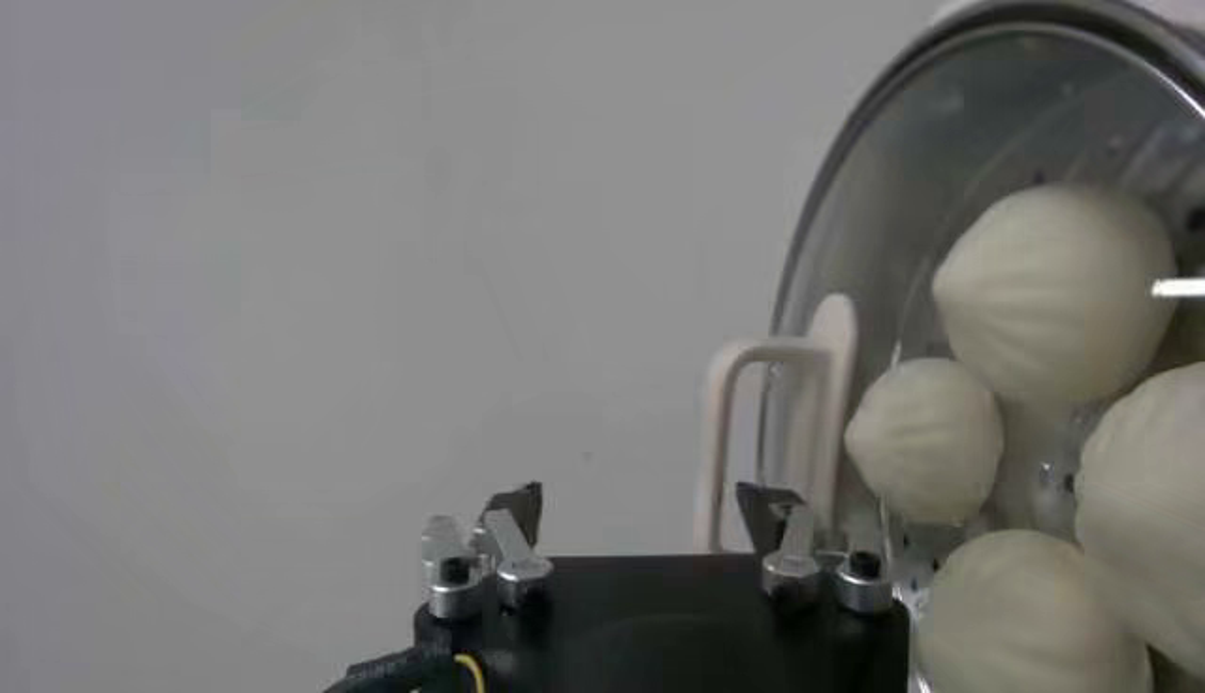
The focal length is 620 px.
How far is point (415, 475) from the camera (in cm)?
51.2
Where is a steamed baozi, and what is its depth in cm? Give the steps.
Position in the image: (1051, 313)
Edge pixels: (1053, 185), (1053, 402)
Apparent size = 402 - 185 = 217 px
True size: about 7.2 cm
Depth = focal length * true size / apparent size = 620 * 7.2 / 217 = 20.6 cm
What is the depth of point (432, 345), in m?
0.50
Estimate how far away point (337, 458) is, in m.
0.51
